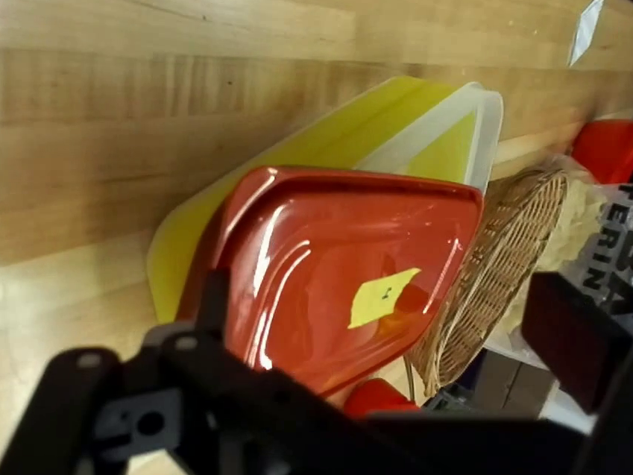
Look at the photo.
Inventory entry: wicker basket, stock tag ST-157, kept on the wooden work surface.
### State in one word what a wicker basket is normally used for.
Storage

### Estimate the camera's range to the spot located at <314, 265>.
Around 20.8 cm

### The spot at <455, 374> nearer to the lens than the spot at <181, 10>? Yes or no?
No

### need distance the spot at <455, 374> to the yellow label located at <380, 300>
Around 31.5 cm

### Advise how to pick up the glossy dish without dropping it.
Grip its rim firmly and keep it level.

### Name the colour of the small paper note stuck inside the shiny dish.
The small paper note is yellow.

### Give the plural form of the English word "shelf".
Shelves

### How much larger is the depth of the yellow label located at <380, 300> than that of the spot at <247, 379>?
Around 17.5 cm

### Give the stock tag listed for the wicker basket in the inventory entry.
The stock tag for the wicker basket is ST-157.

